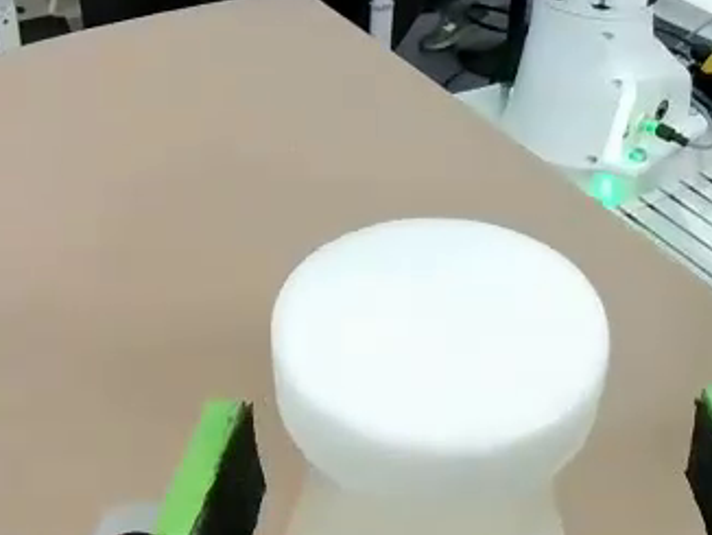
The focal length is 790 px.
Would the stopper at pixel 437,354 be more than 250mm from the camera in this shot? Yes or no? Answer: no
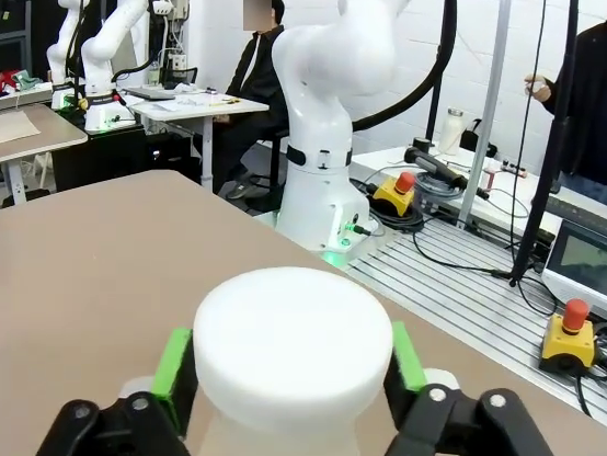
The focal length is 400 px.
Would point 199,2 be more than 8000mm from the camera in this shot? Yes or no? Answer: no
